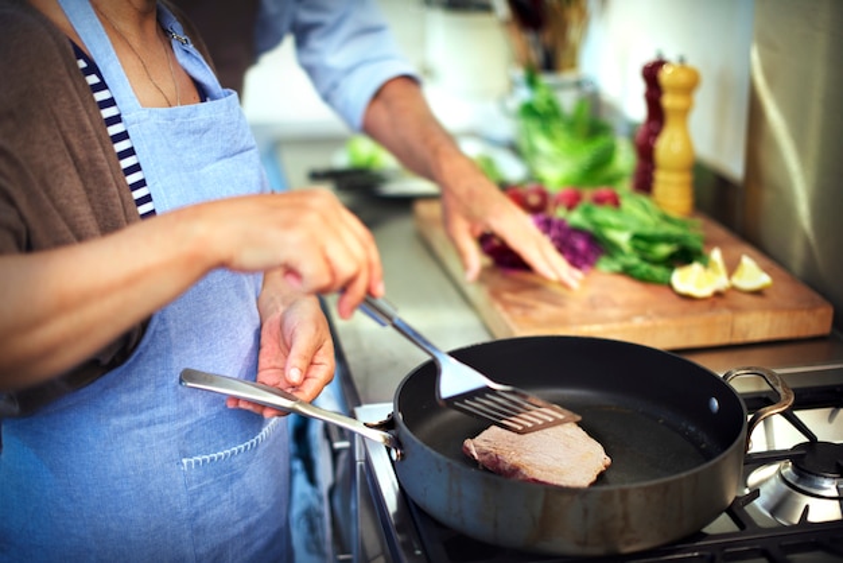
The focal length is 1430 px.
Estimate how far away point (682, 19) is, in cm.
188.2
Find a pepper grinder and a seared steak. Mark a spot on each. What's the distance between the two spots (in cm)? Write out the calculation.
Pepper grinder: at (675, 140), depth ≈ 177.6 cm
Seared steak: at (540, 454), depth ≈ 118.9 cm
Difference across the image ≈ 38.4 cm
Depth difference = 177.6 - 118.9 = 58.7 cm
Distance = sqrt(difference across the image^2 + depth difference^2) = sqrt(38.4^2 + 58.7^2) = 70.1 cm
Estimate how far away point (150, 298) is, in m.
1.024
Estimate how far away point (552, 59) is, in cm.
224.8
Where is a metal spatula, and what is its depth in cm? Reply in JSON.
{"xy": [476, 385], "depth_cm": 121.4}
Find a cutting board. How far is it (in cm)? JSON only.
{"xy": [636, 301], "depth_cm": 152.2}
